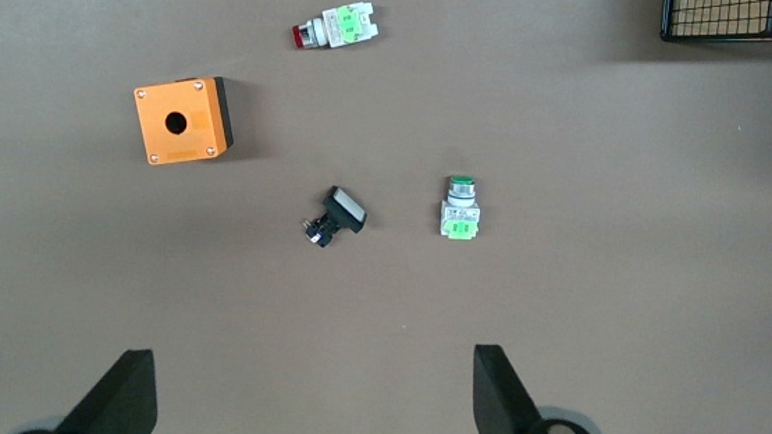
### How far are the tips of the gripper jaws from the orange box seen at (184,120)? Answer in inches. No need to be exact.
The Euclidean distance from the gripper fingertips to the orange box seen at (184,120) is 16 in.

### Check the wrist cam and decide if the hand goes up or down to aim at the red button seen at (334,28).
To face the red button seen at (334,28) head-on, the arm should shift in its camera frame up.

### Give the along-axis distance from the fingertip plane to the red button seen at (334,28). Answer in inches. No need to be exact.
The axial distance from the jaws to the red button seen at (334,28) is 15 in.

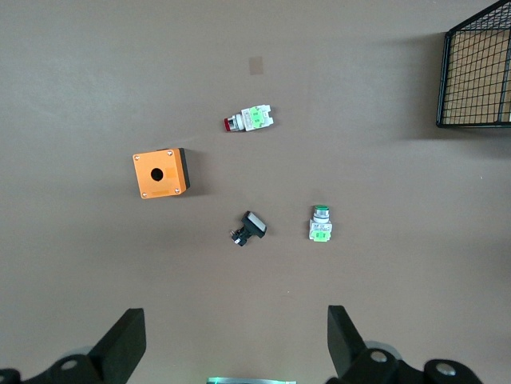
### How far are the tips of the gripper jaws from the red button seen at (249,120)? Answer in inches. No need to be exact.
The Euclidean distance from the gripper fingertips to the red button seen at (249,120) is 16 in.

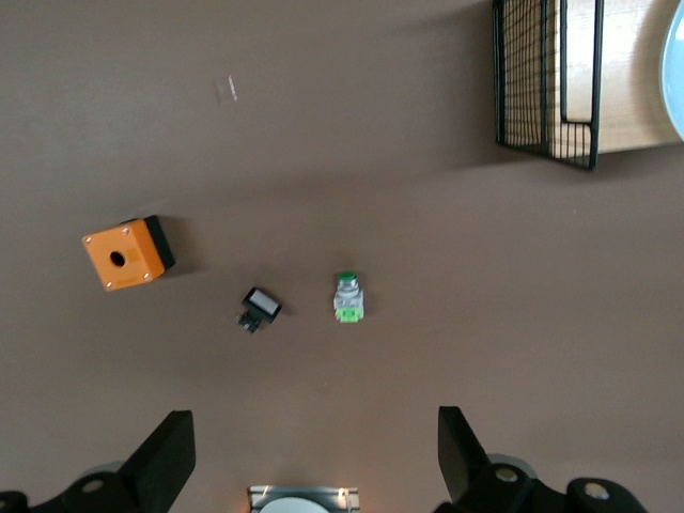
### How far are the tips of the gripper jaws from the small black-and-white switch seen at (259,309)? Answer in inches. No need to be exact.
The Euclidean distance from the gripper fingertips to the small black-and-white switch seen at (259,309) is 17 in.

